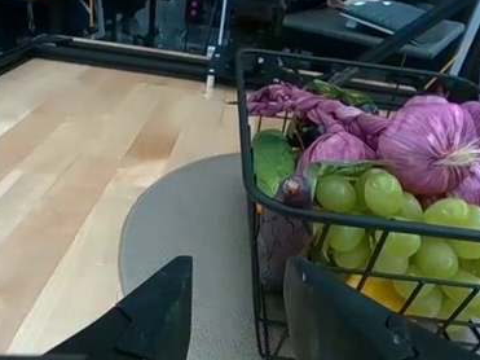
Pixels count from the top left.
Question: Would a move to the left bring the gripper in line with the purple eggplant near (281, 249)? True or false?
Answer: false

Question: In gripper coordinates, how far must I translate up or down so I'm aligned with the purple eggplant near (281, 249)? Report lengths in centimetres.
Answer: down 6.2 cm

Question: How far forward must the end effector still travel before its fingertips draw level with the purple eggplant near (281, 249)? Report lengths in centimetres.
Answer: 14.1 cm

